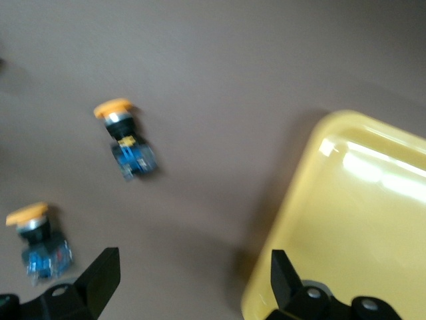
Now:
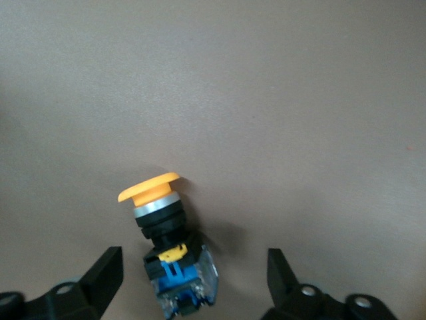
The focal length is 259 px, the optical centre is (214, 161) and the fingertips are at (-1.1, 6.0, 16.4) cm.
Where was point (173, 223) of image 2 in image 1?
[127, 129]
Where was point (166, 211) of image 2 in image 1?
[123, 123]
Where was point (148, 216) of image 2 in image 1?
[113, 125]
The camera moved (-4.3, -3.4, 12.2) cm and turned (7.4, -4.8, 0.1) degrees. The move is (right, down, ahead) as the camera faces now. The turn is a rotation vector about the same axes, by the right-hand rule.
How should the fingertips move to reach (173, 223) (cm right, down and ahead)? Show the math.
Same point in image 1: (127, 129)
Lens distortion: small
Without the rotation = (127, 129) rotated by (-7.4, 4.8, -0.1) degrees = (151, 163)
Shift in y = 163 - 223 = -60 px
Pixels from centre = 163 - 161 = 2 px
Depth = (focal length * move down - pixels from centre * move ahead) / shift = (259 * (-3.4) - 2 * 12.2) / (-60) = (-880.6 - 24.4) / (-60) = -905 / (-60) = 15.1 cm
Right of the camera = (x - centre x) * depth / focal length = (173 - 214) * 15.1 / 259 = -2.4 cm
Down from the camera = (y - centre y) * depth / focal length = (223 - 161) * 15.1 / 259 = 3.6 cm
From the fingertips = (right, down, depth) - fingertips = (-2.4, 3.6, 15.1) - (-1.1, 6.0, 16.4) = (-1.3, -2.4, -1.3) cm
Between the fingers? no
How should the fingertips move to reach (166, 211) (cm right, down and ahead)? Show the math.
Same point in image 1: (123, 123)
Lens distortion: small
Without the rotation = (123, 123) rotated by (-7.4, 4.8, -0.1) degrees = (148, 157)
Shift in y = 157 - 211 = -54 px
Pixels from centre = 157 - 161 = -4 px
Depth = (focal length * move down - pixels from centre * move ahead) / shift = (259 * (-3.4) - (-4) * 12.2) / (-54) = (-880.6 - (-48.8)) / (-54) = -831.8 / (-54) = 15.4 cm
Right of the camera = (x - centre x) * depth / focal length = (166 - 214) * 15.4 / 259 = -2.9 cm
Down from the camera = (y - centre y) * depth / focal length = (211 - 161) * 15.4 / 259 = 3.0 cm
From the fingertips = (right, down, depth) - fingertips = (-2.9, 3.0, 15.4) - (-1.1, 6.0, 16.4) = (-1.8, -3.0, -1.0) cm
Between the fingers? no
